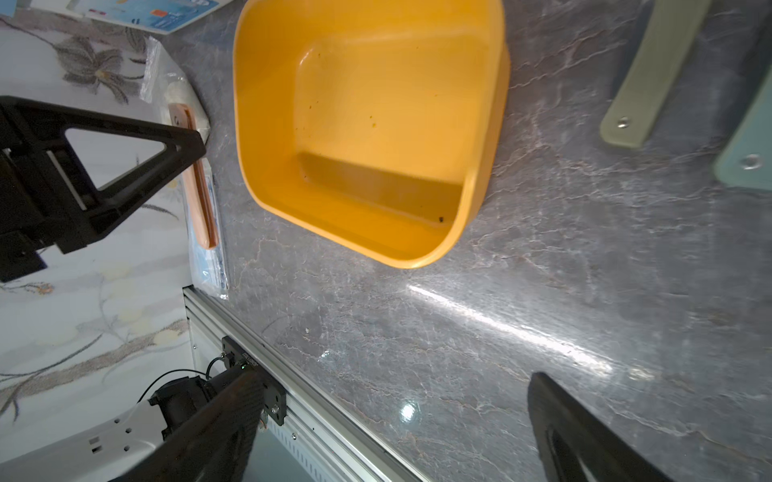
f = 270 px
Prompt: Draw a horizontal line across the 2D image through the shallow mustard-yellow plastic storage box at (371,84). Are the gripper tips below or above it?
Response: In the 2D image, the gripper tips are below the shallow mustard-yellow plastic storage box at (371,84).

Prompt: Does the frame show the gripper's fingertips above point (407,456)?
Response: Yes.

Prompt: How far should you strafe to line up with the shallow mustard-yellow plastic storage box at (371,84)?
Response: 20 millimeters to the left, approximately.

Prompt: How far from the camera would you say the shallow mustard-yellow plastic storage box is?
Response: Estimated at 239 millimeters.

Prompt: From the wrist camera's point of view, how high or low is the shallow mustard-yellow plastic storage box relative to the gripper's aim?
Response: Jog 91 millimeters up.

